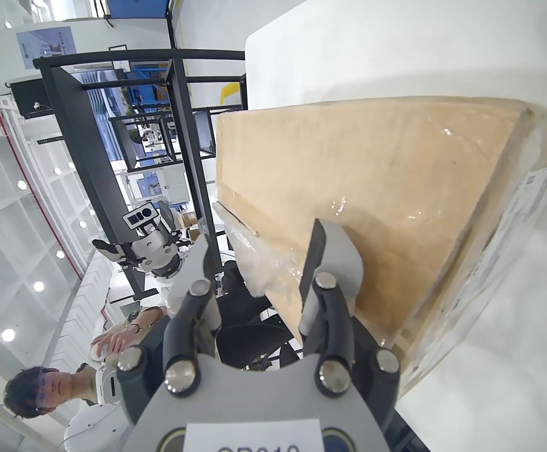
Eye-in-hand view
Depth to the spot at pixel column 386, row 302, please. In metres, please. 0.092 m.
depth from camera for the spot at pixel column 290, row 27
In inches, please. 13.5 in.
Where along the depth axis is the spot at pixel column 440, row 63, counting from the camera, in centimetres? 17.2 cm.
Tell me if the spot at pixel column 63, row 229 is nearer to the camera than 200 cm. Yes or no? No.
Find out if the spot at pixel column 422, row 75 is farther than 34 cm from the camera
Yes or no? No.
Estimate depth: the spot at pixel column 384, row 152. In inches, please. 3.3 in.
